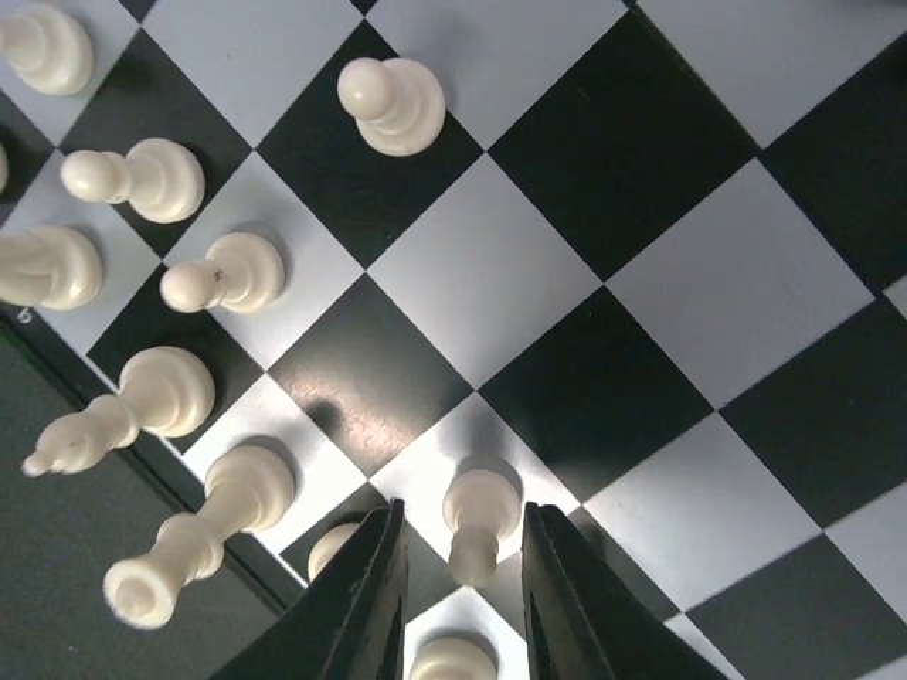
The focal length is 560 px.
With respect to the fingers, the toppled white pawn seen at 159,176 is located on the left.
Measured along the approach axis, the fingertips are short of the toppled white pawn seen at 159,176 by 3.1 cm.
To face the toppled white pawn seen at 159,176 head-on, the arm should shift in its camera frame up.
